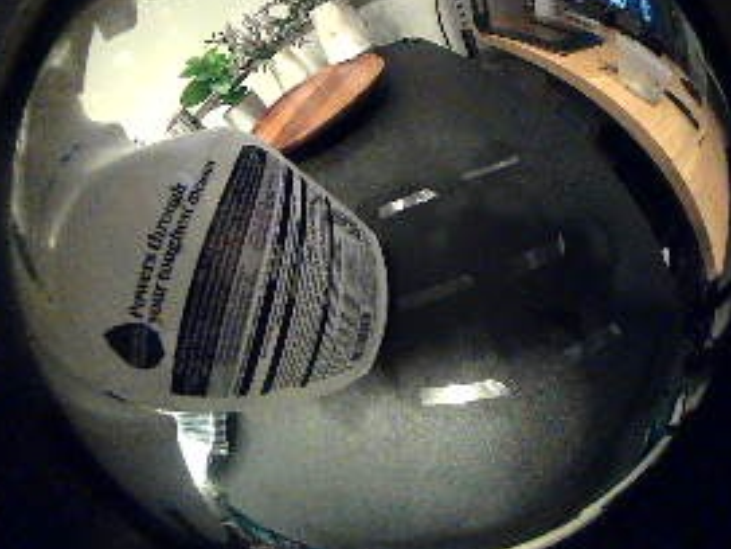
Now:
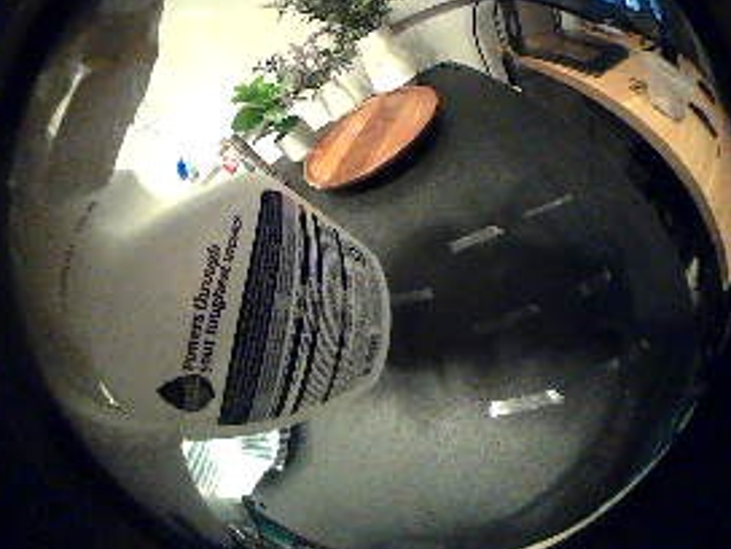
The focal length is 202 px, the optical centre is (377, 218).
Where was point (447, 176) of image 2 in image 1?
[387, 139]
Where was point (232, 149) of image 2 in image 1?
[180, 124]
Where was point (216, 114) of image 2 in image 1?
[170, 91]
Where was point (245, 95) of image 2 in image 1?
[196, 68]
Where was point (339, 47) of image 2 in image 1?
[293, 16]
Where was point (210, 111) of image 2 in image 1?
[160, 89]
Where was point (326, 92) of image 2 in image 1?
[278, 63]
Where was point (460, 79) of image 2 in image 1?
[416, 50]
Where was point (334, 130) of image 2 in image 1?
[283, 100]
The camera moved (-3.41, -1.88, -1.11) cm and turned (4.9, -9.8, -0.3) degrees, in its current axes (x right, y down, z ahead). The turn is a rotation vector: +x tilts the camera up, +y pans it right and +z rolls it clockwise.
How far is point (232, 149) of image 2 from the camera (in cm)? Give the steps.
Match in image 1: (180, 124)
Lens distortion: too large to triangulate
Depth ≈ 35.9 cm
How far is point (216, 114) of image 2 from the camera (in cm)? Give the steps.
Match in image 1: (170, 91)
Lens distortion: too large to triangulate
Depth ≈ 54.7 cm
